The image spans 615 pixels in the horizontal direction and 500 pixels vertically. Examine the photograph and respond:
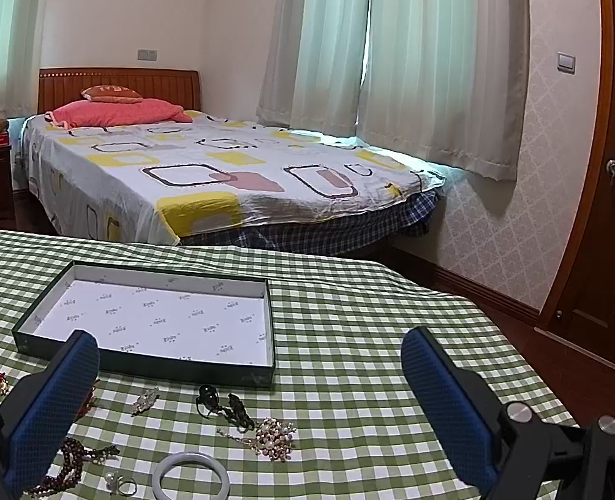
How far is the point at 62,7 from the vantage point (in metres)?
1.820

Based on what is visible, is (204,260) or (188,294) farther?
(204,260)

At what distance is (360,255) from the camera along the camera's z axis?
57.73 inches

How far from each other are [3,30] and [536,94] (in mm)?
3091

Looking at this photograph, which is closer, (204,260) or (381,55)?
(204,260)

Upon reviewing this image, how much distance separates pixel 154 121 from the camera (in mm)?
2194

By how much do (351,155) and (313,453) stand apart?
154.0cm

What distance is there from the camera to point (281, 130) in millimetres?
2236

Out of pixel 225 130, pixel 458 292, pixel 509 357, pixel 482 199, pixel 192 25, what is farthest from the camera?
pixel 192 25

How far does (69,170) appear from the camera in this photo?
115.0 centimetres

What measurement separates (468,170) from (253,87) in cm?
166.3

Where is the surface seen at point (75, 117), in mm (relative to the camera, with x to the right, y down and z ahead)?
(-1381, -804, 1851)

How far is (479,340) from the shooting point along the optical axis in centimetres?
57.7

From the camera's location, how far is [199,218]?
0.828 metres

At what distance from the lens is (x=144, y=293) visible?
54.8cm

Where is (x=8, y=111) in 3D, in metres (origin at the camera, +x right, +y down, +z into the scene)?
(-1.939, -0.915, 1.767)

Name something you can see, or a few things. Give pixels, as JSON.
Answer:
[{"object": "pale bangle", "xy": [191, 484]}]

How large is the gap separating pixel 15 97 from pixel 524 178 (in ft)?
9.869
